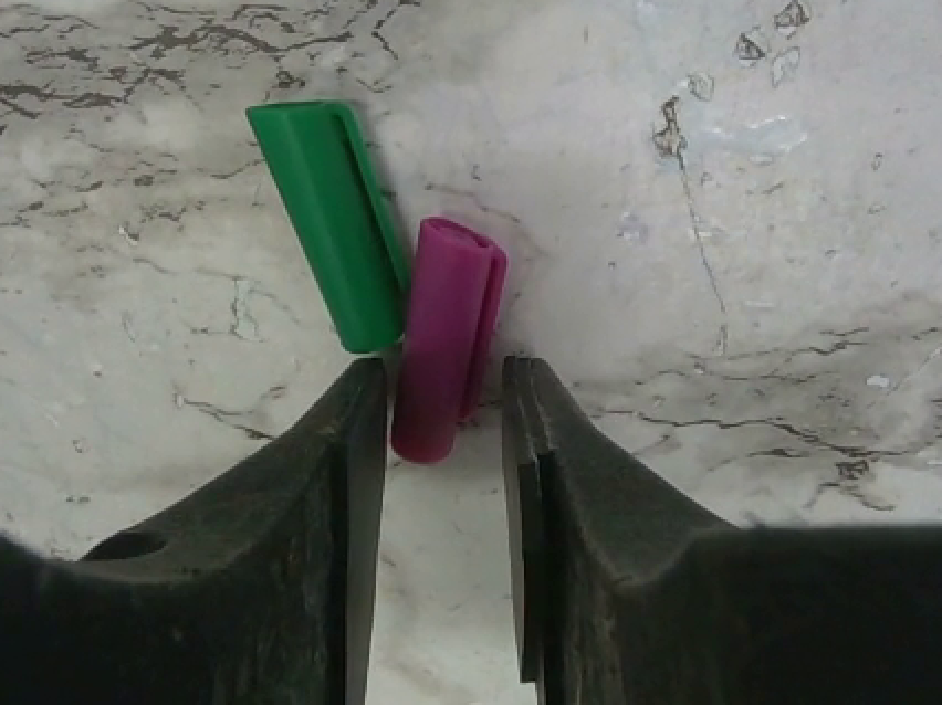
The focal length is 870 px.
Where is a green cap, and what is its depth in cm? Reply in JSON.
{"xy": [312, 142], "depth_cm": 12.8}
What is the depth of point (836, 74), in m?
0.13
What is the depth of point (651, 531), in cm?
7.5
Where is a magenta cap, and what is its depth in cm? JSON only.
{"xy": [461, 264], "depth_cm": 13.3}
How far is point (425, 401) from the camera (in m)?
0.14
